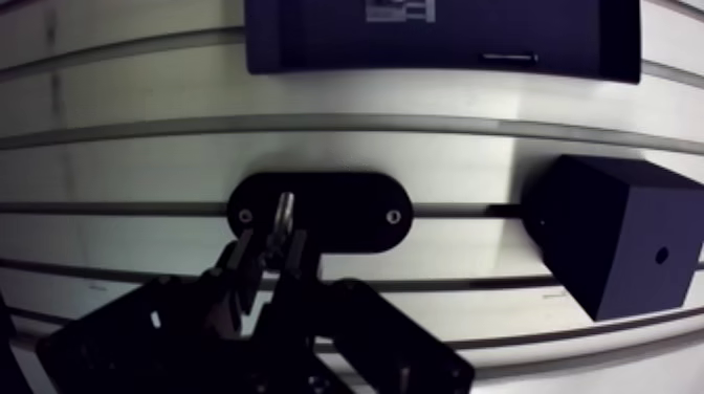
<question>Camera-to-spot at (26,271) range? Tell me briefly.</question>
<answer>That's 24.8 cm.</answer>
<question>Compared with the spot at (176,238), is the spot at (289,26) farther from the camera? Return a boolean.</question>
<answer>false</answer>
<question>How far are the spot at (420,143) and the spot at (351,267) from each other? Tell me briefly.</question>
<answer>Estimated: 8.5 cm.</answer>
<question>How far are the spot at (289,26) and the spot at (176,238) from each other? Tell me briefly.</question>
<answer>It's about 14.4 cm.</answer>
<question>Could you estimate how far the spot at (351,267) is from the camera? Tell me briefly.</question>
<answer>The camera is 24.2 cm from the spot at (351,267).</answer>
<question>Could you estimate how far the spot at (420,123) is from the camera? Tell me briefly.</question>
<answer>Somewhere near 21.9 cm.</answer>
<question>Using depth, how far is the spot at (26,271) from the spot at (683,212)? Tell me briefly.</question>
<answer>It's about 45.1 cm.</answer>
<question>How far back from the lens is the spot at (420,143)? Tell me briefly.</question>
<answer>Around 21.7 cm.</answer>
